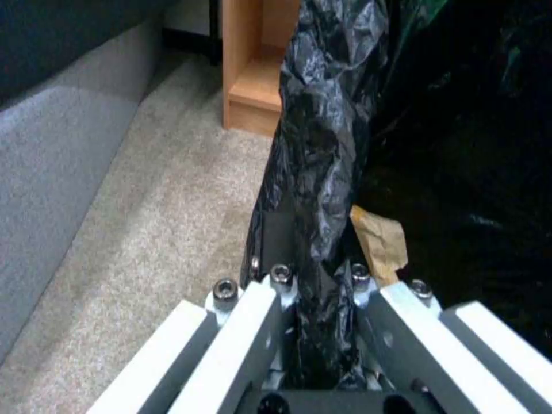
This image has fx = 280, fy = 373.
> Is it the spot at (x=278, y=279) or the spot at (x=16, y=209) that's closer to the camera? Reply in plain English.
The spot at (x=278, y=279) is closer to the camera.
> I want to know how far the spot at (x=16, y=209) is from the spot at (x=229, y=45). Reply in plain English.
Around 411 mm.
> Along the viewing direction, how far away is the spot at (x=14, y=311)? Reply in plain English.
Roughly 307 mm from the viewpoint.
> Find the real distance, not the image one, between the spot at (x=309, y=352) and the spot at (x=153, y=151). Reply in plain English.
It comes to 551 mm.
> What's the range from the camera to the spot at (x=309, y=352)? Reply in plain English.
Maybe 96 mm.
